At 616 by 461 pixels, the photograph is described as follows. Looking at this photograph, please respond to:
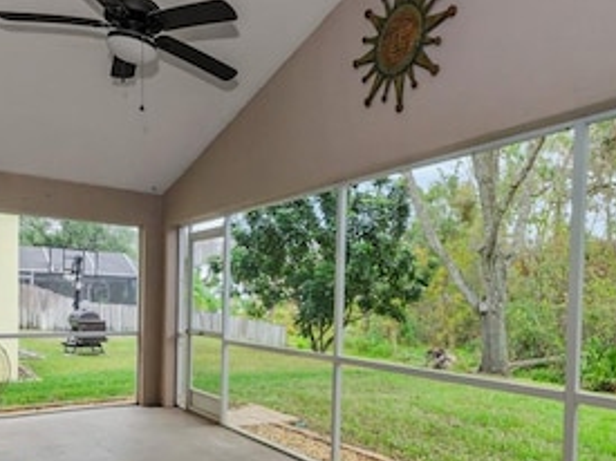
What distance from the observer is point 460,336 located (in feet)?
11.4

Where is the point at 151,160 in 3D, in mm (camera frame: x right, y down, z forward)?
(-1615, -677, 6047)

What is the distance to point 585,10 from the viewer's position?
100 inches

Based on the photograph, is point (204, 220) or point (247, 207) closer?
point (247, 207)

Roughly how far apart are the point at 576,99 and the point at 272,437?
4.16m

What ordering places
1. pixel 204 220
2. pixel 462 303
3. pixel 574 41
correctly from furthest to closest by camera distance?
pixel 204 220
pixel 462 303
pixel 574 41

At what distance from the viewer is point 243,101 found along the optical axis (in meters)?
5.27

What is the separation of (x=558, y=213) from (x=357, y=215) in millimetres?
1684

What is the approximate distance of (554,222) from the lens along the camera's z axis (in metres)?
3.05

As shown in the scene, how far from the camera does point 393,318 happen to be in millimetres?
3942

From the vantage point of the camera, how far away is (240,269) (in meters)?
5.72

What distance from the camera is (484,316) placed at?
3395 millimetres

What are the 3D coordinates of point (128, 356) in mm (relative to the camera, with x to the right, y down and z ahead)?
(-2228, 1659, 6853)

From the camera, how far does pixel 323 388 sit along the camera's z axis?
4.85 meters

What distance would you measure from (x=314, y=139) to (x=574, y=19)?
214 centimetres

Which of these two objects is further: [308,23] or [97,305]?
[97,305]

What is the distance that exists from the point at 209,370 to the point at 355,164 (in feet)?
10.9

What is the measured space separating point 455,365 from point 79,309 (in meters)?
5.85

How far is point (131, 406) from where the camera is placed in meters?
6.40

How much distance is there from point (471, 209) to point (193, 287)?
3.88 meters

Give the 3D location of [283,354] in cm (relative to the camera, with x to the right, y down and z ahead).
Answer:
(-20, 116, 478)

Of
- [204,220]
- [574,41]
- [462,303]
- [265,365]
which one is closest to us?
[574,41]

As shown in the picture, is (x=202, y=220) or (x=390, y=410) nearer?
(x=390, y=410)
